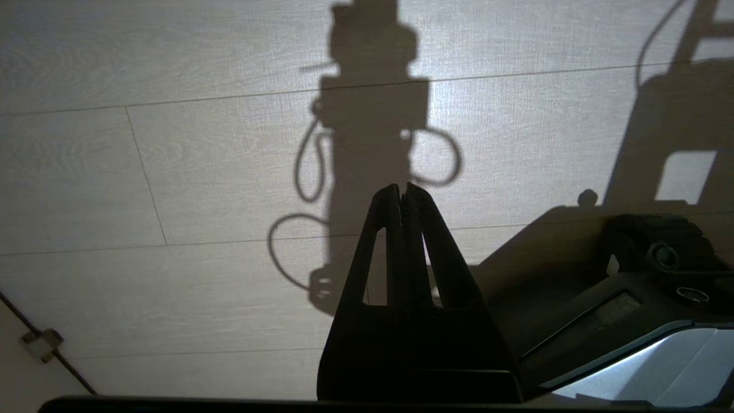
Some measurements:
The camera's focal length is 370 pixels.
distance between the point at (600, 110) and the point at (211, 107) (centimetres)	47.8
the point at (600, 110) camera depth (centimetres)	45.4
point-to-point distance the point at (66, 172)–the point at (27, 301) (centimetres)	25.1
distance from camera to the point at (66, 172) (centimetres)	50.6
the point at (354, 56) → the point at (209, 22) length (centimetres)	17.1
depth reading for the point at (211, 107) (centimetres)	46.6
